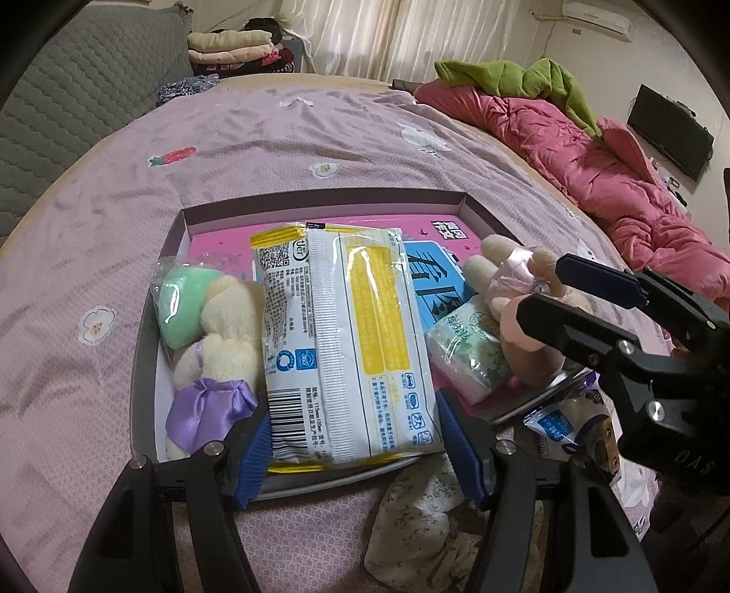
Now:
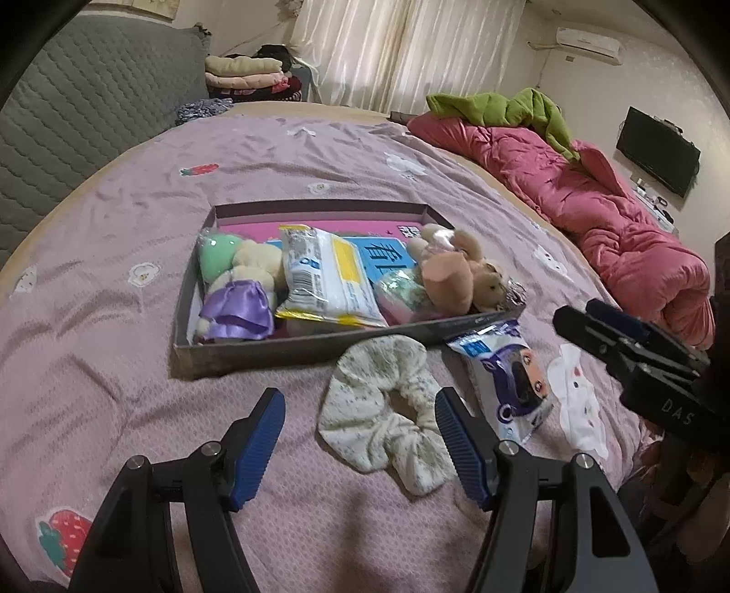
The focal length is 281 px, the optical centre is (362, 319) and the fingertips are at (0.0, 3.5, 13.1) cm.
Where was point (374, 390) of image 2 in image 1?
[439, 518]
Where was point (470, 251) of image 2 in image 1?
[553, 284]
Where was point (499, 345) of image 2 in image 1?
[582, 420]
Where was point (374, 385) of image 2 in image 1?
[439, 510]
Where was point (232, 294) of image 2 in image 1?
[205, 406]
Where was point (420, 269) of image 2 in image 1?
[490, 311]
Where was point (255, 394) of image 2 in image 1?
[273, 539]
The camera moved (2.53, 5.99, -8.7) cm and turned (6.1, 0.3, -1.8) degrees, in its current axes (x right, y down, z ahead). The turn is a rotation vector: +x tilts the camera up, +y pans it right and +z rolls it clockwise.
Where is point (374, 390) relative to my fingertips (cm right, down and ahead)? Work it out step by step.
Same point in image 1: (439, 518)
Lens distortion: too large to triangulate
Estimated depth ~ 18.3 cm
Right of the camera = (x - centre x) * depth / focal length = (374 - 362) * 18.3 / 281 = 0.8 cm
Down from the camera = (y - centre y) * depth / focal length = (390 - 319) * 18.3 / 281 = 4.6 cm
Offset = (right, down, depth) - fingertips = (0.8, 4.6, 18.3) - (0.0, 3.5, 13.1) = (0.8, 1.1, 5.2) cm
If I closed now, would that point be between the fingertips? no
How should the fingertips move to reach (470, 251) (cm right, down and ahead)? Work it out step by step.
Same point in image 1: (553, 284)
Lens distortion: too large to triangulate
Estimated depth ~ 24.2 cm
Right of the camera ~ 10.1 cm
Down from the camera ~ -6.3 cm
Offset = (right, down, depth) - fingertips = (10.1, -6.3, 24.2) - (0.0, 3.5, 13.1) = (10.1, -9.8, 11.1) cm
If I closed now, would that point be between the fingertips? no
